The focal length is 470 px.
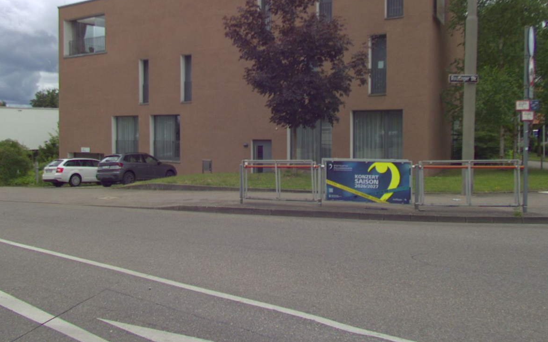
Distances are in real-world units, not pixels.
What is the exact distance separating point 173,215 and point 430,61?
44.3 ft

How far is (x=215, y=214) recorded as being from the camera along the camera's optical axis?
11.5m

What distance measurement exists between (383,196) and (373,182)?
351mm

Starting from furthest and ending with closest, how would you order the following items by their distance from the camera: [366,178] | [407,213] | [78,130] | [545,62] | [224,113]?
1. [78,130]
2. [224,113]
3. [545,62]
4. [366,178]
5. [407,213]

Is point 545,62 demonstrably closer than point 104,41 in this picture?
Yes

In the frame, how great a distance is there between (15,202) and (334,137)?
13692mm

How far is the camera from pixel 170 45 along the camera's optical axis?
83.4 feet

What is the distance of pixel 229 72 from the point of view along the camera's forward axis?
939 inches

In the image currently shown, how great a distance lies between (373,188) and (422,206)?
45.0 inches

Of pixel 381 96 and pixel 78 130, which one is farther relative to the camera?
pixel 78 130

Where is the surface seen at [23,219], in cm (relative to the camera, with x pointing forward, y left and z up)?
(1115, 621, -119)

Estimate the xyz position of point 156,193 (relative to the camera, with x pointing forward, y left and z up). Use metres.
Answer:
(16.81, 4.30, -0.81)

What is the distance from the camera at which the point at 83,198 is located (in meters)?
16.8

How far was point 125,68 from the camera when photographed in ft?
88.8

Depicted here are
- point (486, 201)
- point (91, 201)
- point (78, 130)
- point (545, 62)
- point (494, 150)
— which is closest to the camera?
point (486, 201)

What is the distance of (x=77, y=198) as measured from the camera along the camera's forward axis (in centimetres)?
1675

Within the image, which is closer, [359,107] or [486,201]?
[486,201]

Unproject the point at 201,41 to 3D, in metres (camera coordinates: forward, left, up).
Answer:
(24.50, 3.92, 6.76)

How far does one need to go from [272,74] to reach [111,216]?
28.5ft

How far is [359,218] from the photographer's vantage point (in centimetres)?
1016

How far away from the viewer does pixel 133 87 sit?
26864 mm

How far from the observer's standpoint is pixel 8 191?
77.4 ft

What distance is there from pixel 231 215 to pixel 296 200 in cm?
157
